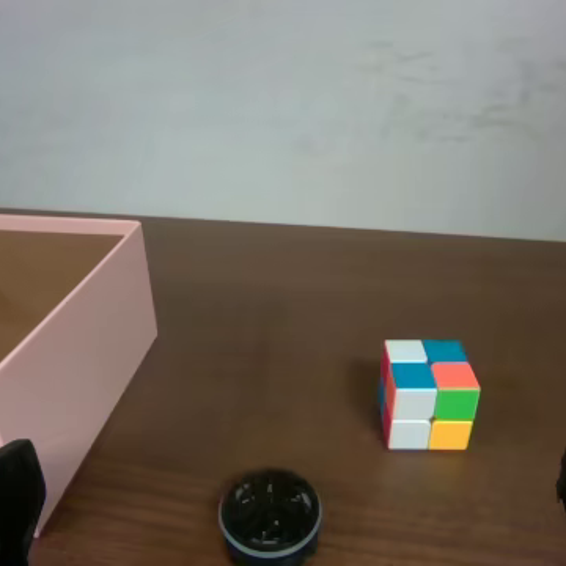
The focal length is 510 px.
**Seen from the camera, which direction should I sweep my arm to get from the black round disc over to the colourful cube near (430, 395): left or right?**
right

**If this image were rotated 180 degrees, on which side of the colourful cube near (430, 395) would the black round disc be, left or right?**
right

